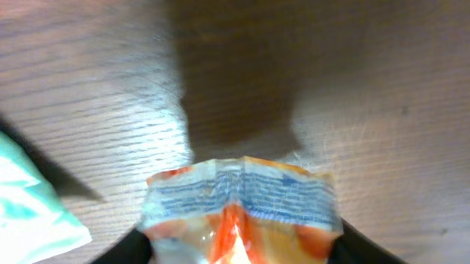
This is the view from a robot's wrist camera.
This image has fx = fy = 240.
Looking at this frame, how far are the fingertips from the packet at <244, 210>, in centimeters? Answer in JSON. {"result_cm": 3.3}
